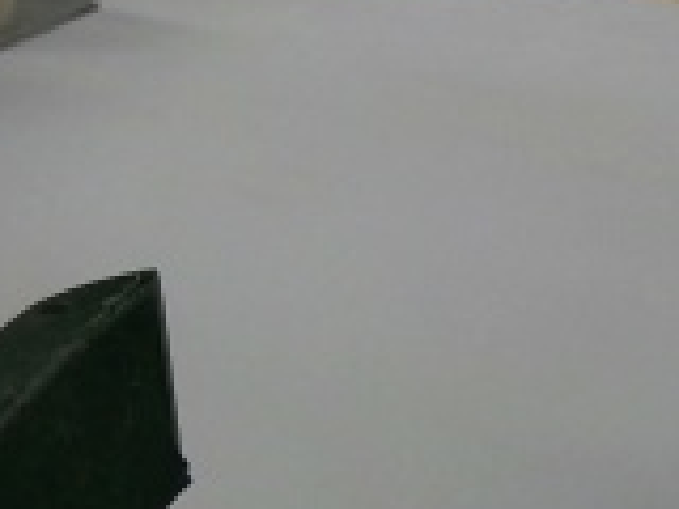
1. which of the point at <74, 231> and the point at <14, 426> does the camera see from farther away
The point at <74, 231>
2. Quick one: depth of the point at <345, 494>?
Approx. 20.1 cm
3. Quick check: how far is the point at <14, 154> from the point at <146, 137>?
Approx. 4.6 cm
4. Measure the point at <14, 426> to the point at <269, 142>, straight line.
Approx. 27.3 cm
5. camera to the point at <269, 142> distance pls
Approx. 34.0 cm
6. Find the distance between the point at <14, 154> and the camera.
Approx. 35.5 cm
